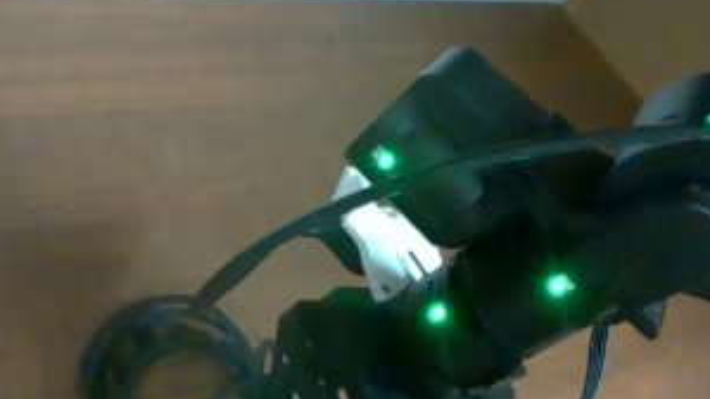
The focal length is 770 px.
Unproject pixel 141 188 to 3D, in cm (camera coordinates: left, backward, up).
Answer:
(16.8, -58.7, 0.8)

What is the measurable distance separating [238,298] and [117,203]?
11.7cm

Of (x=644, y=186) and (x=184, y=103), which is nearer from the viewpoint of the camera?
(x=644, y=186)

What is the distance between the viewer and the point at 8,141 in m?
0.55

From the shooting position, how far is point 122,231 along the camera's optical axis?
0.56m

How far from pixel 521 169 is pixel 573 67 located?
0.78 m

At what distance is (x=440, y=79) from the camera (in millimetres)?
317

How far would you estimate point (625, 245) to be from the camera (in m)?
0.29

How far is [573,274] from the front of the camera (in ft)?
1.01

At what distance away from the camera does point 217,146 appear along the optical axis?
2.149ft

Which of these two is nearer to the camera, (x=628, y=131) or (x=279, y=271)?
(x=628, y=131)

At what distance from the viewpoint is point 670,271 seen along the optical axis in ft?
0.93

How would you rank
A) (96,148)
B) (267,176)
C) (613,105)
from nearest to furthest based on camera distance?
(96,148) < (267,176) < (613,105)

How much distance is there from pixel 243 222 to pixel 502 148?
34.4 cm

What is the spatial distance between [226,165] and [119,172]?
0.316 feet

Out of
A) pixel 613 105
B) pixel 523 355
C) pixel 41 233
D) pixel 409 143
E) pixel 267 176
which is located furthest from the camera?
pixel 613 105

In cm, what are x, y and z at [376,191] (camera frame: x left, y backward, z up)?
(-0.8, -33.2, 0.4)

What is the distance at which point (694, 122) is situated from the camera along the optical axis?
29.4 centimetres

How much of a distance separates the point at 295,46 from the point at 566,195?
1.725ft

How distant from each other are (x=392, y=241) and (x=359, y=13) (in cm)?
53.0

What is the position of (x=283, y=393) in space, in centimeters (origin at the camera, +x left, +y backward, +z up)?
(3.9, -40.9, -10.2)

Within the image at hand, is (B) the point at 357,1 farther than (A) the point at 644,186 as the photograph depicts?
Yes

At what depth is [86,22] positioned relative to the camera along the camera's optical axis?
668mm
